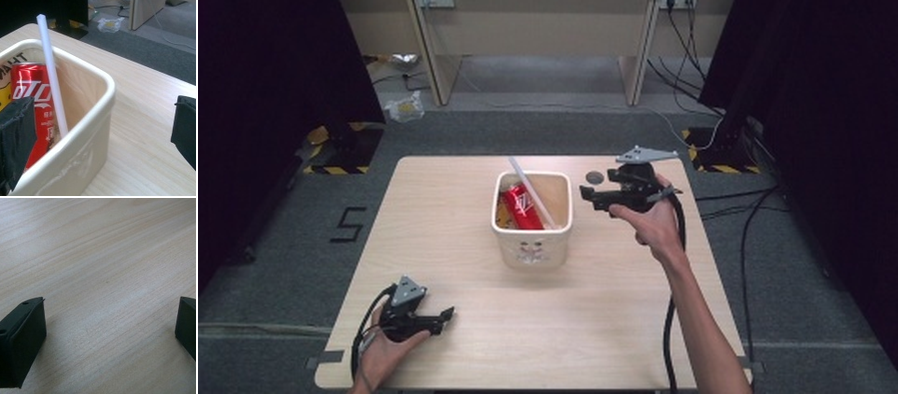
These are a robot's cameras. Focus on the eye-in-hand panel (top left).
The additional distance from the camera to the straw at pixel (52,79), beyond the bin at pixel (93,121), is two inches.
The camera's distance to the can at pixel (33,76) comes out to nine inches.
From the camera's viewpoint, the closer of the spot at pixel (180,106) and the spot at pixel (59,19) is the spot at pixel (180,106).
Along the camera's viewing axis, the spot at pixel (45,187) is seven inches out.
